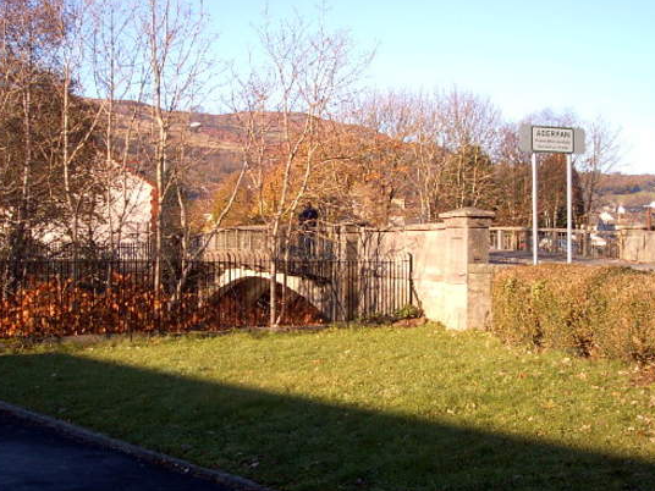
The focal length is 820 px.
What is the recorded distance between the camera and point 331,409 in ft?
30.5

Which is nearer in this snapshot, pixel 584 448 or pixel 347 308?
pixel 584 448

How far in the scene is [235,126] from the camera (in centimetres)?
1965

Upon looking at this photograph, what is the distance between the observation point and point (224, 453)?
26.5 feet

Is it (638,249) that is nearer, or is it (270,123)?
(270,123)

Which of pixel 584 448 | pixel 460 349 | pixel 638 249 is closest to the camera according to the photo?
pixel 584 448

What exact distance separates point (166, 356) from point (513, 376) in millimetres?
6457

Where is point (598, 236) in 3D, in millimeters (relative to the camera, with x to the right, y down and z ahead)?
(10714, -363, 32403)

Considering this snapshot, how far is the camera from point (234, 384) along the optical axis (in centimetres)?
1117

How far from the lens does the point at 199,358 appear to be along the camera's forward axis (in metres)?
13.6

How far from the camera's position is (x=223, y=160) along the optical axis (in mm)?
22864

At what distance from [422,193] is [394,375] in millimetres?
26128

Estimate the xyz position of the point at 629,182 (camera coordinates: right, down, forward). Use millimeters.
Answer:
(23172, -4823, 62657)

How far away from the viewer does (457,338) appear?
14247 millimetres

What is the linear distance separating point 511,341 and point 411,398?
3.75m

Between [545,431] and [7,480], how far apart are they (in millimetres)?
4953

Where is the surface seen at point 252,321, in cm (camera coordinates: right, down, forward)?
(-161, 164, 1764)

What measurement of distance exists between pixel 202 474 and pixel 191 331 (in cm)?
919

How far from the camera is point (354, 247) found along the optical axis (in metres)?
20.2

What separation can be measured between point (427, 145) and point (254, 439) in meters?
30.0

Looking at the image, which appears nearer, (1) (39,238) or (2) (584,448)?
(2) (584,448)

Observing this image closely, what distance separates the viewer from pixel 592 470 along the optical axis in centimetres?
650

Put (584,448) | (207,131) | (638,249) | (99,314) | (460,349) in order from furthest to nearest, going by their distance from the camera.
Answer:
(638,249) > (207,131) > (99,314) > (460,349) > (584,448)
